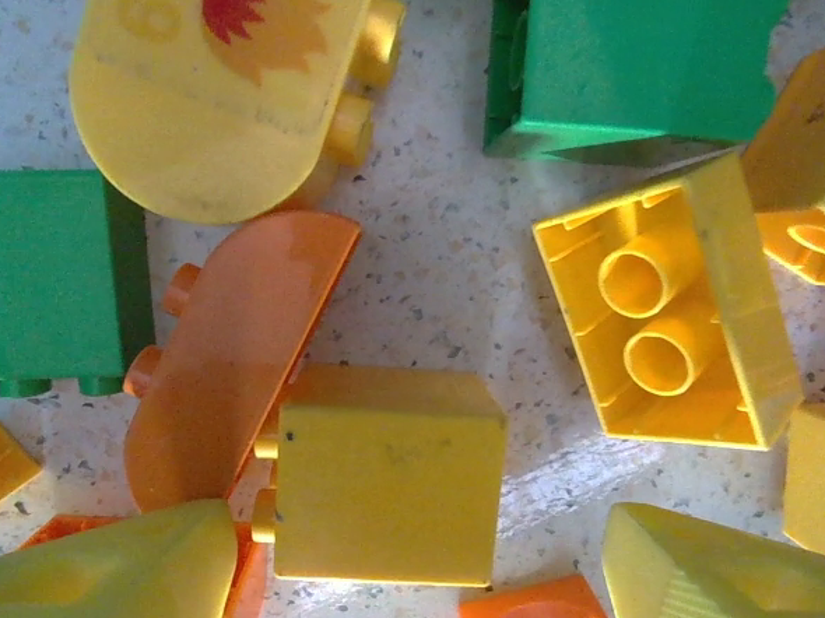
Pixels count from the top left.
Query: Sliding the green brick at (56, 298) straight sideways out of the frame, which way is the longer trip, right or left?
A: right
B: left
Result: A
Query: Suppose the picture is rotated 180 degrees. Which side of the gripper would the green brick at (56, 298) then be on, right or left?
A: left
B: right
Result: B
